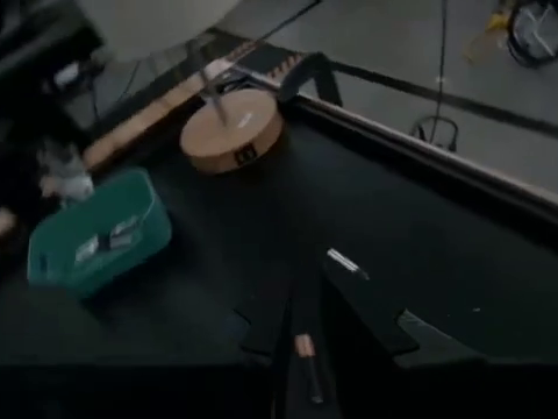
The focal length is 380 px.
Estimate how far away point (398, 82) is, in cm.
192.9
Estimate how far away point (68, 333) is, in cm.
39.9
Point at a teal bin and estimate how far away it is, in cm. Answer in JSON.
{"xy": [102, 236], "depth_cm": 47.4}
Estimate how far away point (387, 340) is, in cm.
6.2
